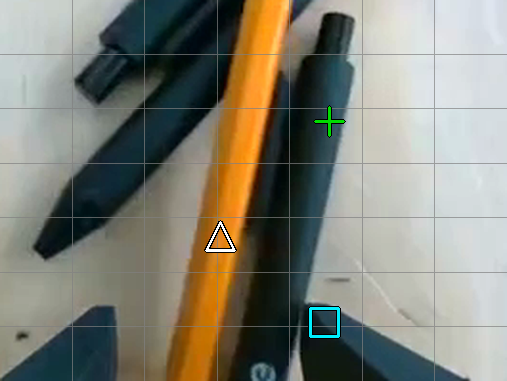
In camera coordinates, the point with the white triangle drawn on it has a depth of 10.1 centimeters.
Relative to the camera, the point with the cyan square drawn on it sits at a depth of 9.9 centimeters.
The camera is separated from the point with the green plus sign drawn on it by 11.5 centimeters.
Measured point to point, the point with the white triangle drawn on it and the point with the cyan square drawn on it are 2.1 centimeters apart.
